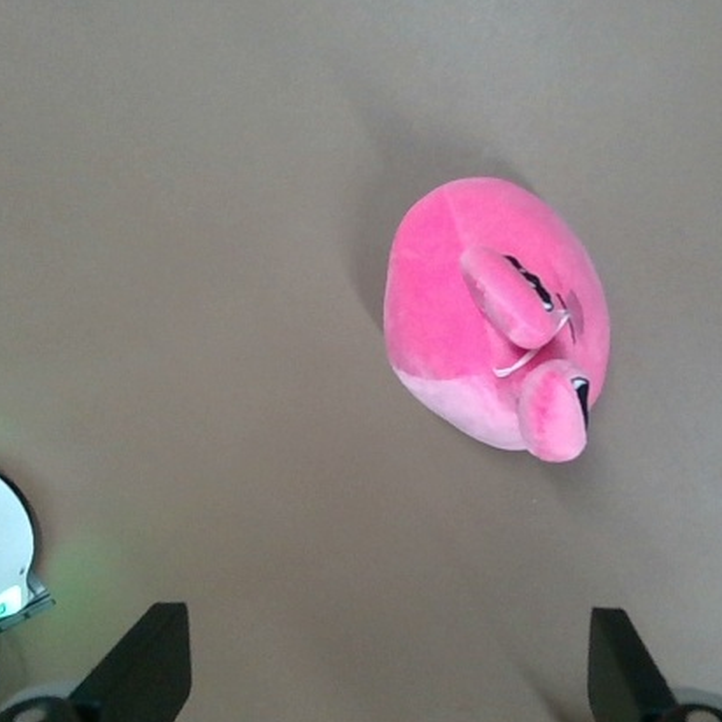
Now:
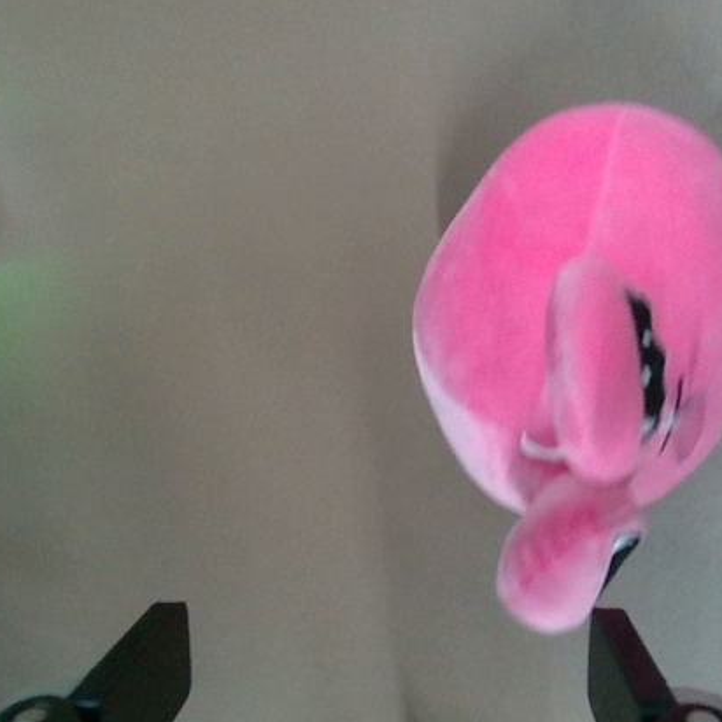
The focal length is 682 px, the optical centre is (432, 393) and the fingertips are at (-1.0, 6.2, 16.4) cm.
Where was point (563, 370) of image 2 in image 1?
[488, 293]
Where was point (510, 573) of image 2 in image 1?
[530, 432]
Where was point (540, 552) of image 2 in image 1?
[538, 407]
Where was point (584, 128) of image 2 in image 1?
[430, 203]
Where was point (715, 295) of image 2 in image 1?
[549, 243]
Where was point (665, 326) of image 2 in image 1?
[529, 266]
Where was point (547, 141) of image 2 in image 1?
[413, 221]
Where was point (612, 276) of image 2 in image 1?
[487, 248]
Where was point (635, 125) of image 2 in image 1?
[455, 188]
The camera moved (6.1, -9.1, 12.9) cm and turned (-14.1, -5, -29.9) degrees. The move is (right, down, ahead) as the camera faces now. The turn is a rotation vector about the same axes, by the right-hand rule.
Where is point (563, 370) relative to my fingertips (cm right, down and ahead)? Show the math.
In image 1: (488, 293)
Lens distortion: small
With the camera's turn undone = (488, 293) rotated by (14.1, 5, 29.9) degrees = (643, 179)
Shift in y = 179 - 370 = -191 px
Pixels from centre = 179 - 393 = -214 px
Depth = (focal length * move down - pixels from centre * move ahead) / shift = (682 * (-9.1) - (-214) * 12.9) / (-191) = (-6206.2 - (-2760.6)) / (-191) = -3445.6 / (-191) = 18.0 cm
Right of the camera = (x - centre x) * depth / focal length = (563 - 432) * 18.0 / 682 = 3.5 cm
Down from the camera = (y - centre y) * depth / focal length = (370 - 393) * 18.0 / 682 = -0.6 cm
Offset = (right, down, depth) - fingertips = (3.5, -0.6, 18.0) - (-1.0, 6.2, 16.4) = (4.5, -6.8, 1.6) cm
Between the fingers? no
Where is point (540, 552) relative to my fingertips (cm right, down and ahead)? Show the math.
In image 1: (538, 407)
Lens distortion: small
With the camera's turn undone = (538, 407) rotated by (14.1, 5, 29.9) degrees = (621, 312)
Shift in y = 312 - 552 = -240 px
Pixels from centre = 312 - 393 = -81 px
Depth = (focal length * move down - pixels from centre * move ahead) / shift = (682 * (-9.1) - (-81) * 12.9) / (-240) = (-6206.2 - (-1044.9)) / (-240) = -5161.3 / (-240) = 21.5 cm
Right of the camera = (x - centre x) * depth / focal length = (540 - 432) * 21.5 / 682 = 3.4 cm
Down from the camera = (y - centre y) * depth / focal length = (552 - 393) * 21.5 / 682 = 5.0 cm
Offset = (right, down, depth) - fingertips = (3.4, 5.0, 21.5) - (-1.0, 6.2, 16.4) = (4.4, -1.2, 5.1) cm
Between the fingers? no
